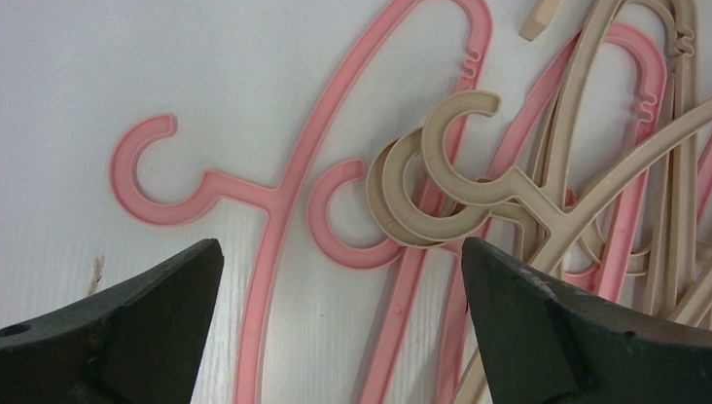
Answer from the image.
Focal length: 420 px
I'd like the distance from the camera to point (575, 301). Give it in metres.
0.090 m.
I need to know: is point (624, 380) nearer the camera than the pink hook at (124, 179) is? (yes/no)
Yes.
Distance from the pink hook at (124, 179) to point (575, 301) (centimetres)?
29.0 cm.
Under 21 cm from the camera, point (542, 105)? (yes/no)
No.
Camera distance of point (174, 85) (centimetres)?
29.9 cm.
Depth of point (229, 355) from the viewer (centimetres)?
28.3 cm.
